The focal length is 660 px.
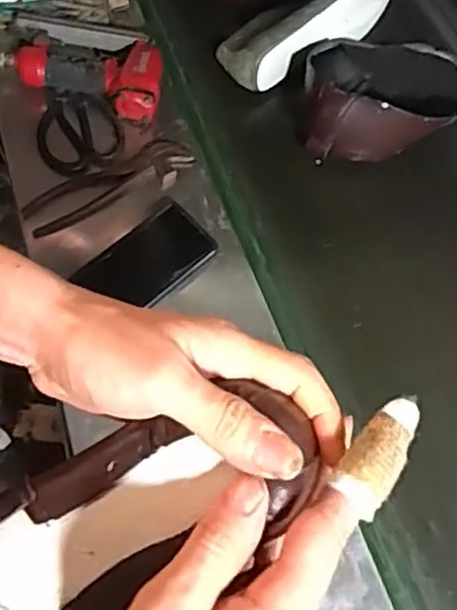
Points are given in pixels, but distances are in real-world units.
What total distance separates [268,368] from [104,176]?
0.50 m

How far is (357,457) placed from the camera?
12.22 inches

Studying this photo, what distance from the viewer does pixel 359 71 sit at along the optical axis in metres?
0.89

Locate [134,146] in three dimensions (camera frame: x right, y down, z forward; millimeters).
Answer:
(-116, -196, 784)

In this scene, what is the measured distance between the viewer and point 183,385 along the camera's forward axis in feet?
0.93

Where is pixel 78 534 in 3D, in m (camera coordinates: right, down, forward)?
(-0.073, 0.105, 0.336)

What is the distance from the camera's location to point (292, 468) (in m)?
0.29

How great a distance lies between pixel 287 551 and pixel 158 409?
0.08 m

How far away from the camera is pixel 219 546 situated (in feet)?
0.97

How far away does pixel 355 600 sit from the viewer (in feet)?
2.09

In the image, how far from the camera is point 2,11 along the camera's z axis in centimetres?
89.2

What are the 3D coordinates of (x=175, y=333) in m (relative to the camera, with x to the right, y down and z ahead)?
(-0.025, 0.010, 0.300)

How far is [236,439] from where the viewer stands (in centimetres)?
29.2

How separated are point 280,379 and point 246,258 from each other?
42.3 cm

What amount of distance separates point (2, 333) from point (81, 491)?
0.280 feet

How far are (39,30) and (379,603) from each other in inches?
29.92

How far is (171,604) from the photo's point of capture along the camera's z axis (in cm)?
28.4
